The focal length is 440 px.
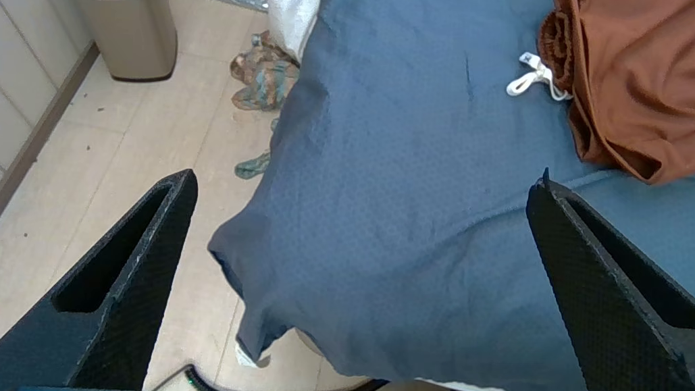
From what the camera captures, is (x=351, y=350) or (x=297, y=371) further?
(x=297, y=371)

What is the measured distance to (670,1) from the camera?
19.25 inches

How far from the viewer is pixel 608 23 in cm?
47.8

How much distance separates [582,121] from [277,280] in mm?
348

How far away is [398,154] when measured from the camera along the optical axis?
42.7cm

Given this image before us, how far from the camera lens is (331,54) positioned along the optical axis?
481mm

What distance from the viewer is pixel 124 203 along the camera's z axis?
92.1cm

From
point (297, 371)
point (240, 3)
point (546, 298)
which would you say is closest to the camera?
point (546, 298)

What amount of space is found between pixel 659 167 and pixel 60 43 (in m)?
1.100

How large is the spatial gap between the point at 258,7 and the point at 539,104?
90.4 centimetres

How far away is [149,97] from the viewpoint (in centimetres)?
101.9

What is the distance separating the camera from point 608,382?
9.2 centimetres

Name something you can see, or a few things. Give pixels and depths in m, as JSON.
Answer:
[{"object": "rag", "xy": [265, 76], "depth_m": 1.006}]

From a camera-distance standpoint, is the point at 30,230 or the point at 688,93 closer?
the point at 688,93

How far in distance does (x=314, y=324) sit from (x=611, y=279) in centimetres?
35.5

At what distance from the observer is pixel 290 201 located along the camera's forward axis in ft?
1.330

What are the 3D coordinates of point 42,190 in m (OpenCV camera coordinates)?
(-0.659, -0.010, 0.901)

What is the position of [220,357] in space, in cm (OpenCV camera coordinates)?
(-24.2, 30.6, 80.6)
